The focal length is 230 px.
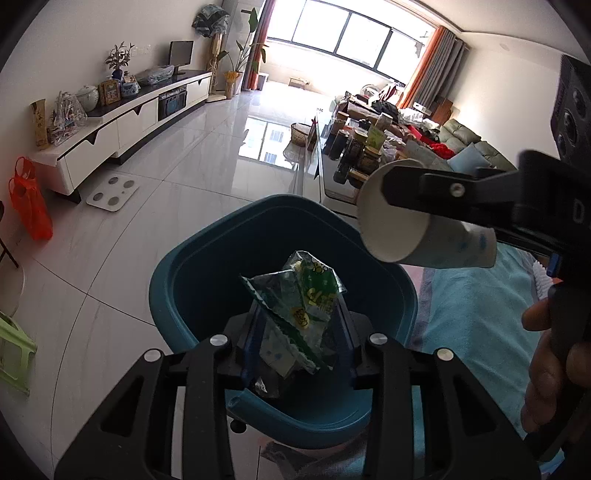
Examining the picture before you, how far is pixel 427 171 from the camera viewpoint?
80 millimetres

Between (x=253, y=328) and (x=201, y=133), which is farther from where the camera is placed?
(x=201, y=133)

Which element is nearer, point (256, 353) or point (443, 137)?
point (256, 353)

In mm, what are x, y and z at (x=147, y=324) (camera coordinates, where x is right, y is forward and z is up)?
(-533, 635, -302)

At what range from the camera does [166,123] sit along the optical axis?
1.561m

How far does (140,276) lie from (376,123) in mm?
1845

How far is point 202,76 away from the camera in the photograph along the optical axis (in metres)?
1.808

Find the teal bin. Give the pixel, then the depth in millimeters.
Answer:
[185,296], 181 millimeters

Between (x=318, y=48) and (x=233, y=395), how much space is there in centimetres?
524.2

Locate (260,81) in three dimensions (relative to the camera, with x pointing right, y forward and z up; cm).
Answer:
(-60.1, 304.3, 260.4)

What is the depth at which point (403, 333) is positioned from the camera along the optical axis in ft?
0.573

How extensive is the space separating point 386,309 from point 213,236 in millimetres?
189

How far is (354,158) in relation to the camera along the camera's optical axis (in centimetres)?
100.2

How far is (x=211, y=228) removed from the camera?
0.189m

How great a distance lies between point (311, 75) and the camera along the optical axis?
3.821 meters

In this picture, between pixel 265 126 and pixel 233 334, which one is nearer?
pixel 233 334

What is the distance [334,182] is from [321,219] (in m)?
0.640

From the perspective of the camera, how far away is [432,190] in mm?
76
